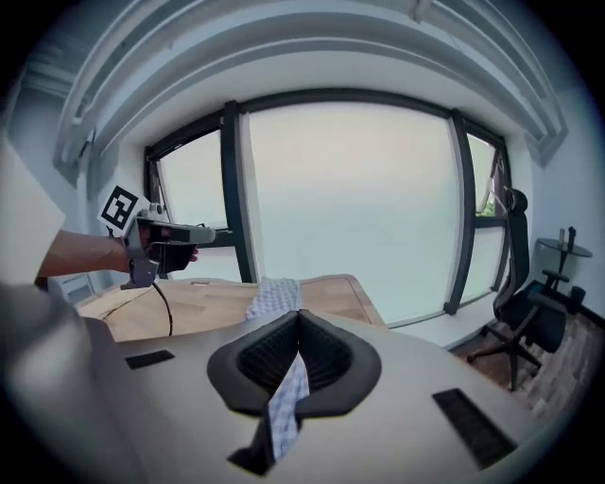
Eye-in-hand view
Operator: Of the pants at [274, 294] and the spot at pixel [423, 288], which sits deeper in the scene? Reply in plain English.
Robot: That would be the spot at pixel [423, 288].
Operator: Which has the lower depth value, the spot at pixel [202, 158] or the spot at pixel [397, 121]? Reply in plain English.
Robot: That's the spot at pixel [397, 121].
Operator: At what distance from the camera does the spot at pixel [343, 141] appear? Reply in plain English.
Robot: 780 mm, roughly.
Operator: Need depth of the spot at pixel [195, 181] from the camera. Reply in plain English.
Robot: 931 mm from the camera.
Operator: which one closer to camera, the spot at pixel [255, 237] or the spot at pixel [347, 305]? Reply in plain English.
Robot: Going with the spot at pixel [347, 305].
